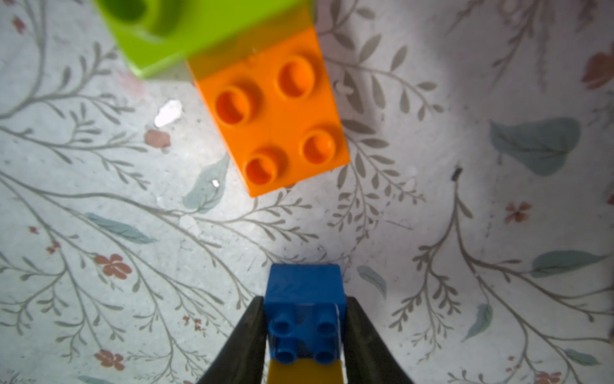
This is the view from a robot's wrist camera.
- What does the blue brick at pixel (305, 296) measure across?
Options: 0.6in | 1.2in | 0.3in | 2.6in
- 1.2in
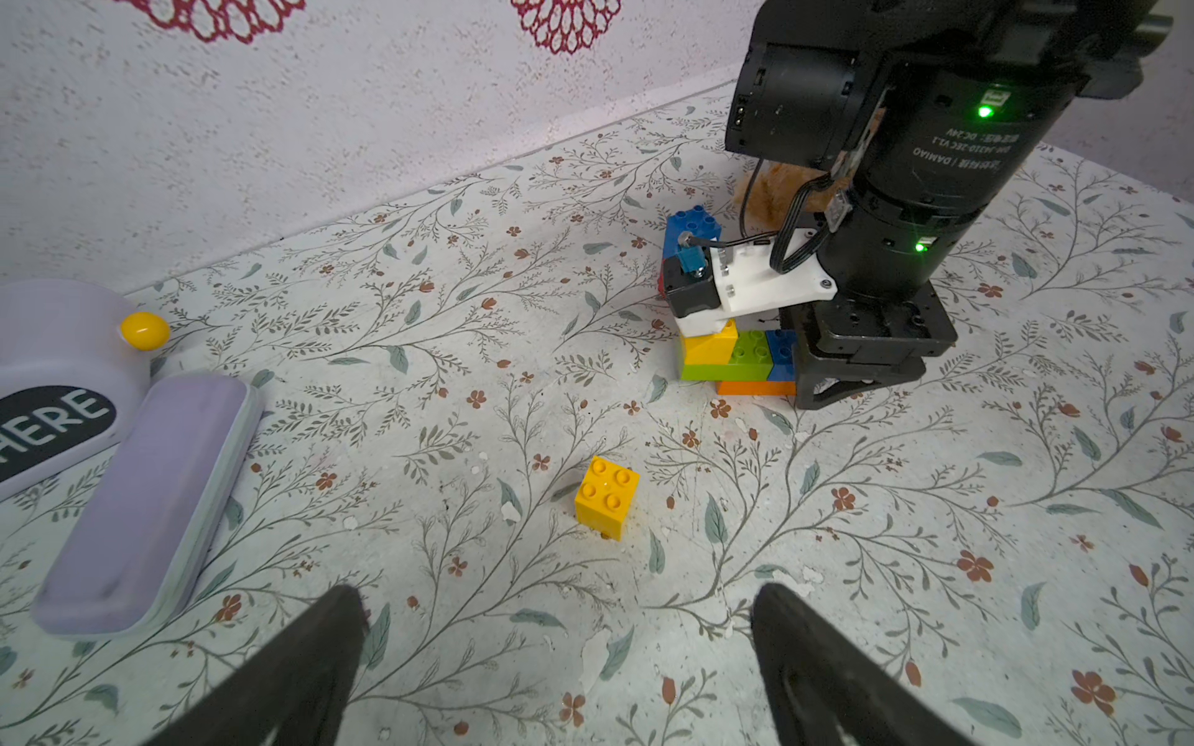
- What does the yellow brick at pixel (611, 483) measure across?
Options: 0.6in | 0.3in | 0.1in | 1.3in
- 1.3in
